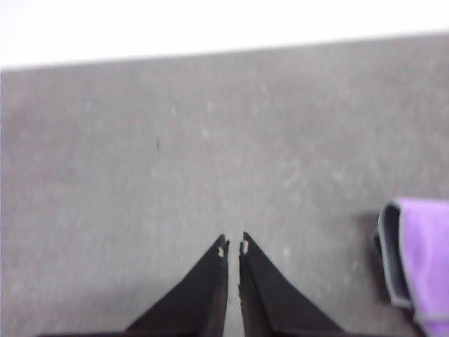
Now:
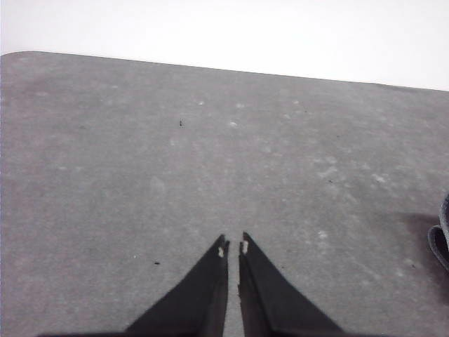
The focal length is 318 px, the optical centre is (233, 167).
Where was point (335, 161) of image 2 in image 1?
[299, 162]
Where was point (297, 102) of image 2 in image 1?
[264, 87]
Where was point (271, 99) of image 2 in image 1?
[239, 89]
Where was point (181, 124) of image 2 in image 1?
[158, 145]
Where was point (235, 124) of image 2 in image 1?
[207, 134]
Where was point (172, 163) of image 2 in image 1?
[157, 198]
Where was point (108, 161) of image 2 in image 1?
[102, 207]
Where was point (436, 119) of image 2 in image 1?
[398, 82]
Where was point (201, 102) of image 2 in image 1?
[173, 109]
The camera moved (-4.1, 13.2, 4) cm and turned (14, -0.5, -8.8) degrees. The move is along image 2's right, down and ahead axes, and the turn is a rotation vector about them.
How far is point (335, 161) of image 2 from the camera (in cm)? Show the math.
In image 1: (299, 162)
Lens distortion: small
With the camera's turn undone = (299, 162) rotated by (-14, 0.5, 8.8) degrees = (298, 252)
Parallax in y = 252 - 161 = 91 px
Pixels from centre = 252 - 167 = 85 px
Depth = (focal length × move down - pixels from centre × move ahead) / parallax = (318 × 13.2 - 85 × 4) / 91 = (4197.6 - 340) / 91 = 3857.6 / 91 = 42.4 cm
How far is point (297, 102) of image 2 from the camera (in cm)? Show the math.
In image 1: (264, 87)
Lens distortion: small
With the camera's turn undone = (264, 87) rotated by (-14, 0.5, 8.8) degrees = (272, 172)
Parallax in y = 172 - 102 = 70 px
Pixels from centre = 172 - 167 = 5 px
Depth = (focal length × move down - pixels from centre × move ahead) / parallax = (318 × 13.2 - 5 × 4) / 70 = (4197.6 - 20) / 70 = 4177.6 / 70 = 59.7 cm
